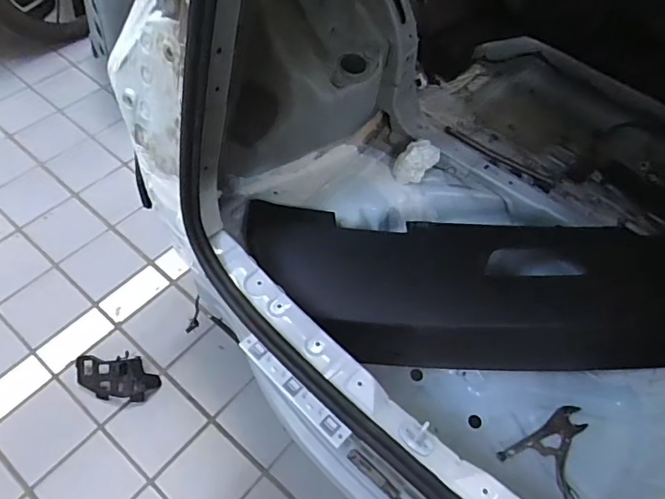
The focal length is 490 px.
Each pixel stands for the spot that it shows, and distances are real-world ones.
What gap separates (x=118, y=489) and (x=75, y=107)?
1.55m

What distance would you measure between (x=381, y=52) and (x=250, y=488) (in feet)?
3.80

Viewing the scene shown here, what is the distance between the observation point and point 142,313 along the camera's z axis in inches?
62.12

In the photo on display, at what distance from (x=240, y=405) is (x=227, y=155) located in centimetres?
72.5

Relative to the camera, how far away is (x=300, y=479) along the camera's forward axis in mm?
1332

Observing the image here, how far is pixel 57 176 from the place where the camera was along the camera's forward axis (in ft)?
6.12

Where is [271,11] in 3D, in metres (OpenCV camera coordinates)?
(-0.120, -0.473, 0.977)

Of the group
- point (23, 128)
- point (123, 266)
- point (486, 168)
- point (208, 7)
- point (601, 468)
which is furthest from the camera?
point (23, 128)

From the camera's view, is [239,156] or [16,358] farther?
[16,358]

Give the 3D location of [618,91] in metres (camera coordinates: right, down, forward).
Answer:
(0.874, -0.481, 1.505)

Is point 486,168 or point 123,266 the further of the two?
point 123,266

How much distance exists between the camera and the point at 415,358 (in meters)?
1.10

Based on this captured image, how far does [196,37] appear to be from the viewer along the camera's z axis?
695 mm

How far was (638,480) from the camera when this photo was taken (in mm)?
956

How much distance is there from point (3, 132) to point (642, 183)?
2293 millimetres

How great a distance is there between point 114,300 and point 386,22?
116.8 centimetres

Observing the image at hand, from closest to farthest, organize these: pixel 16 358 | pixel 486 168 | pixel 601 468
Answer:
pixel 601 468
pixel 486 168
pixel 16 358

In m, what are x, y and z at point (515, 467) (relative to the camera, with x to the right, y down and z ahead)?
(0.391, 0.466, 1.053)

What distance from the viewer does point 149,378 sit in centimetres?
142.0

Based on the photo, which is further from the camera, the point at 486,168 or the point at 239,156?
the point at 486,168

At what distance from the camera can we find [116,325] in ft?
5.07

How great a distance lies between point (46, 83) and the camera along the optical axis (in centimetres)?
221.7

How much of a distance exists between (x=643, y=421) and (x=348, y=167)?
0.86 m
